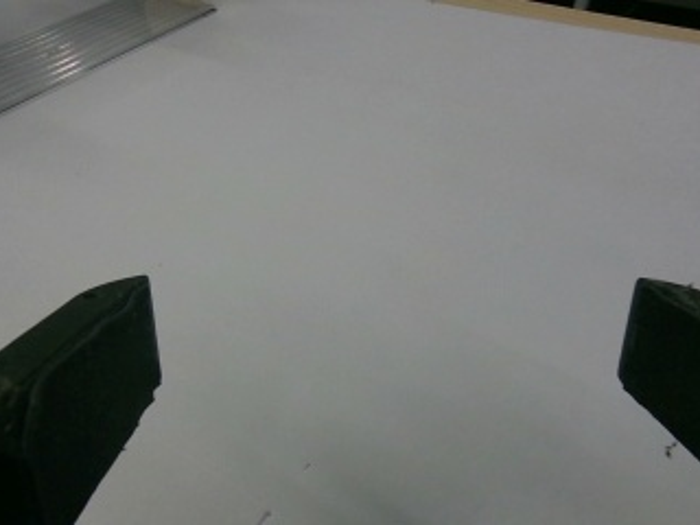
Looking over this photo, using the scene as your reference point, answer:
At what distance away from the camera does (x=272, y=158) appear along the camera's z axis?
0.828 feet

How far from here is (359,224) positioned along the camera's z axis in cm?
21.8

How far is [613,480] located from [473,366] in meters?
0.05

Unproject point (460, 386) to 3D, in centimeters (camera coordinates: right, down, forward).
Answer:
(3.8, 4.2, 16.4)

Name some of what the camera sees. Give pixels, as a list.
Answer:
- clear rack [22, 66]

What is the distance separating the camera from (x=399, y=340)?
0.579ft

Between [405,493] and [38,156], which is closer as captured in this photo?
[405,493]

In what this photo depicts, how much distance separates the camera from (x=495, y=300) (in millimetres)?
187

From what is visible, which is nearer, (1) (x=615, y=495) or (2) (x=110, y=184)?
(1) (x=615, y=495)

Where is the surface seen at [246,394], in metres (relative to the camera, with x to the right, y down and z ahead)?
(-0.036, 0.046, 0.163)

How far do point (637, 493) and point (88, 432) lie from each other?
0.487 ft

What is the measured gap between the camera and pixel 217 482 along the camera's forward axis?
0.14 m

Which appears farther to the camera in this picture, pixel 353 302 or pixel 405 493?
pixel 353 302

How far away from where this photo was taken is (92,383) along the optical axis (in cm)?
6.8

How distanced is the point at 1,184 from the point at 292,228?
0.16 meters

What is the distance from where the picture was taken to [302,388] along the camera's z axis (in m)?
0.17

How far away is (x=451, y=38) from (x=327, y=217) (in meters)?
0.20

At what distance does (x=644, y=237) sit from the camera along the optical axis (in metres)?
0.21
